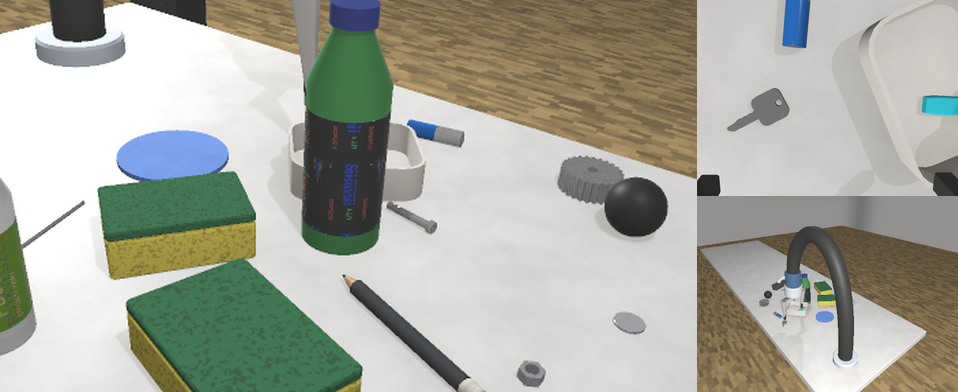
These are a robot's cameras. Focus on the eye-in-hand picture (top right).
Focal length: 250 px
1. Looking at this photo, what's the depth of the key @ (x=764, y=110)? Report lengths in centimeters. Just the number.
15.7
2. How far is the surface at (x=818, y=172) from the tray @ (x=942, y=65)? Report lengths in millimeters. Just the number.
104
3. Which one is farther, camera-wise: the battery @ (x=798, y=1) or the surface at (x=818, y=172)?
surface at (x=818, y=172)
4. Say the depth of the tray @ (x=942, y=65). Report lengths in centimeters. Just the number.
16.2
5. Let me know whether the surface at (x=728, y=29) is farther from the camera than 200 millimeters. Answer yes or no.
no
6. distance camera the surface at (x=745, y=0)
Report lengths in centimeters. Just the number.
15.0
